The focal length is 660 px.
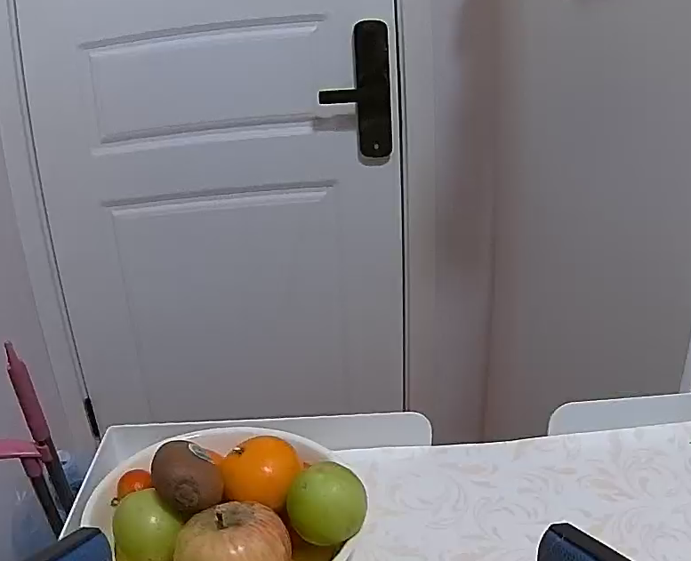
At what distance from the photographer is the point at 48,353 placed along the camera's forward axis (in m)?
1.446

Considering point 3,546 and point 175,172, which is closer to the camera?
point 3,546

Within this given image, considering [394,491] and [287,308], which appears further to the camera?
[287,308]

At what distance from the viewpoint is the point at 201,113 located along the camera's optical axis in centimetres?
129.9

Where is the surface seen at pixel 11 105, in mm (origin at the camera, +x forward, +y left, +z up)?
(1246, 695, 393)

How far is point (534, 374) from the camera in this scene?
3.878 feet

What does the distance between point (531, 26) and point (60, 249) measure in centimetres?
105.8

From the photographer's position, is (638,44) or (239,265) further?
(239,265)

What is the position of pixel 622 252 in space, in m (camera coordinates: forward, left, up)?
(0.777, -0.343, 0.043)

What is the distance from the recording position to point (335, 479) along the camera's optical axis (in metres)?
0.406

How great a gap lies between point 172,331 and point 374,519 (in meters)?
1.075

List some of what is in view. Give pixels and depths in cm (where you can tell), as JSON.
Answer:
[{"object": "black handle", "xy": [365, 92], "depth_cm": 128.5}, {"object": "white panelled door", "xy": [210, 122], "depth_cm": 130.7}, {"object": "kiwi", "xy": [185, 475], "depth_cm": 39.6}, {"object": "small tomato", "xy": [134, 482]}, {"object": "yellow-red apple", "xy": [232, 553], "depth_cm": 35.7}]

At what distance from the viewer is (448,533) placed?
45.3 centimetres

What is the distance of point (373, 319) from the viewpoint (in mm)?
1478

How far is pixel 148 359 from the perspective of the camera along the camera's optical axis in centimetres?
148.9

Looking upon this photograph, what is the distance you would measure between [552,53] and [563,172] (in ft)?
0.625

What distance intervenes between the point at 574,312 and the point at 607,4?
0.456 metres

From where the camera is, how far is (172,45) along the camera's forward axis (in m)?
1.246
